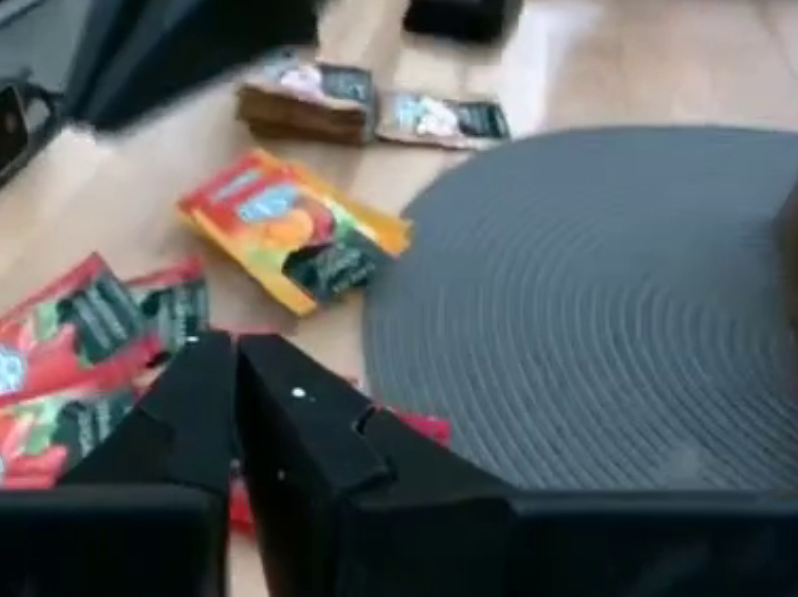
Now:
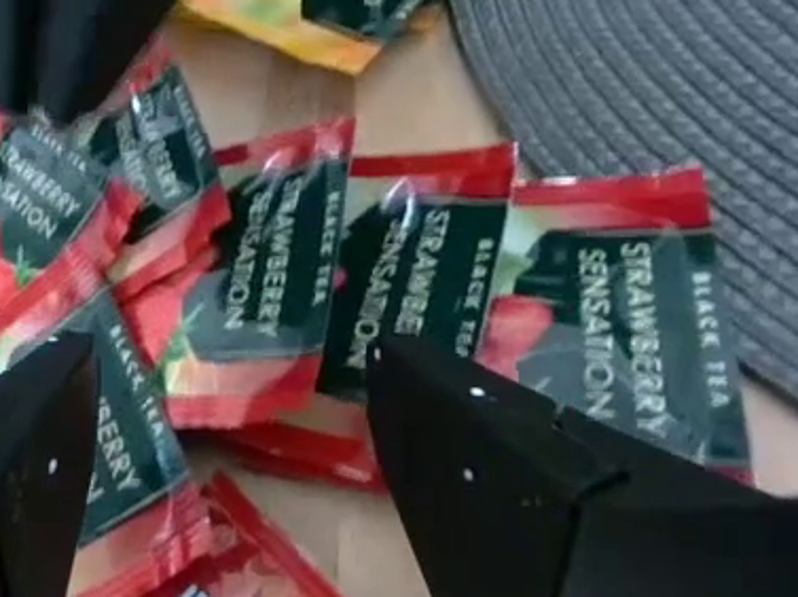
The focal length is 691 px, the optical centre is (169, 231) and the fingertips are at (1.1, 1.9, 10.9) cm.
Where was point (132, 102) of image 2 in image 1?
[173, 287]
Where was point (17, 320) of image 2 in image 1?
[71, 387]
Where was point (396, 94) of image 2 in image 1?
[319, 335]
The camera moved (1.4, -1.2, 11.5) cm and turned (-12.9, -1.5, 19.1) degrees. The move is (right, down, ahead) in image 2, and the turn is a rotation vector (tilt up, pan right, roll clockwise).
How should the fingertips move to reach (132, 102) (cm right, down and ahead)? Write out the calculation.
Same point in image 1: (173, 287)
Lens distortion: small
With the camera's turn undone = (173, 287) rotated by (12.9, 1.5, -19.1) degrees = (183, 126)
Disparity in x = 183 - 132 = 51 px
Pixels from centre = 183 - 169 = 14 px
Depth = (focal length × move right - pixels from centre × move ahead) / disparity = (691 × 1.4 - 14 × 11.5) / 51 = (967.4 - 161) / 51 = 806.4 / 51 = 15.8 cm
Right of the camera = (x - centre x) × depth / focal length = (132 - 169) × 15.8 / 691 = -0.8 cm
Down from the camera = (y - centre y) × depth / focal length = (102 - 231) × 15.8 / 691 = -2.9 cm
From the fingertips = (right, down, depth) - fingertips = (-0.8, -2.9, 15.8) - (1.1, 1.9, 10.9) = (-1.9, -4.8, 4.9) cm
If I closed now, would that point be between the fingertips? no
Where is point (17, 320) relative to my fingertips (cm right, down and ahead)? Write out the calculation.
Same point in image 1: (71, 387)
Lens distortion: small
With the camera's turn undone = (71, 387) rotated by (12.9, 1.5, -19.1) degrees = (121, 251)
Disparity in x = 121 - 17 = 104 px
Pixels from centre = 121 - 169 = -48 px
Depth = (focal length × move right - pixels from centre × move ahead) / disparity = (691 × 1.4 - (-48) × 11.5) / 104 = (967.4 - (-552)) / 104 = 1519.4 / 104 = 14.6 cm
Right of the camera = (x - centre x) × depth / focal length = (17 - 169) × 14.6 / 691 = -3.2 cm
Down from the camera = (y - centre y) × depth / focal length = (320 - 231) × 14.6 / 691 = 1.9 cm
From the fingertips = (right, down, depth) - fingertips = (-3.2, 1.9, 14.6) - (1.1, 1.9, 10.9) = (-4.3, 0.0, 3.7) cm
If I closed now, would that point be between the fingertips? no
